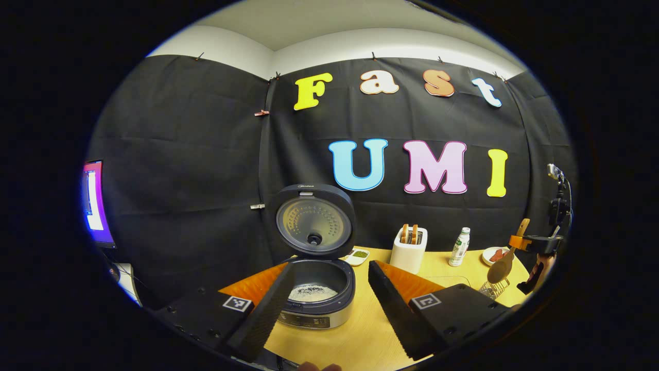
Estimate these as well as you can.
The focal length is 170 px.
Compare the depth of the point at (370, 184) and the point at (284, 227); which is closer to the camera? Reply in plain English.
Between the point at (284, 227) and the point at (370, 184), the nearer to the camera turns out to be the point at (284, 227).

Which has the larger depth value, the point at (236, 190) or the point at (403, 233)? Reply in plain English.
Of the point at (236, 190) and the point at (403, 233), the one sitting further away is the point at (236, 190).

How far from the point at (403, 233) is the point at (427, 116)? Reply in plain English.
The 3D distance between the point at (427, 116) and the point at (403, 233) comes to 71.5 centimetres.

